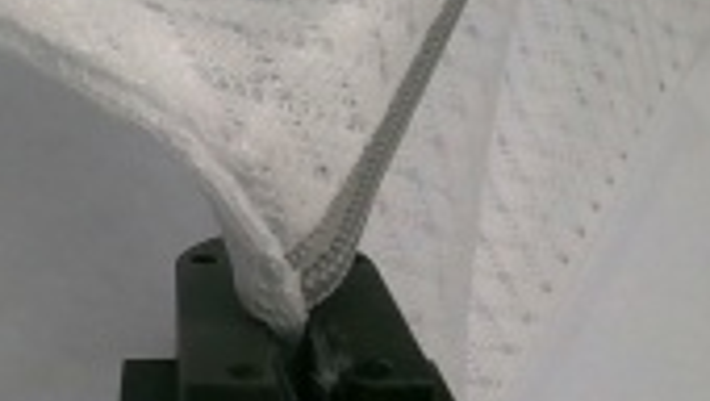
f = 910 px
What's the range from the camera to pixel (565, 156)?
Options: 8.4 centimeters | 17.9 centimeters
17.9 centimeters
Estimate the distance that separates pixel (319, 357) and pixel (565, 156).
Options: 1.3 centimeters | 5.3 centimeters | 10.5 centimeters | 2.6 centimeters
10.5 centimeters
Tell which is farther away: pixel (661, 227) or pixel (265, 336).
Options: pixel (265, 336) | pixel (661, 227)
pixel (661, 227)
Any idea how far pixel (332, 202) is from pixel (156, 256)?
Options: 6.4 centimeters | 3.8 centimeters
3.8 centimeters
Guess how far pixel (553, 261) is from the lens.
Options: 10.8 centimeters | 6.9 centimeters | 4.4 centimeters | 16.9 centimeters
16.9 centimeters
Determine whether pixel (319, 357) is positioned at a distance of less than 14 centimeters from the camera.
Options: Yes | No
Yes
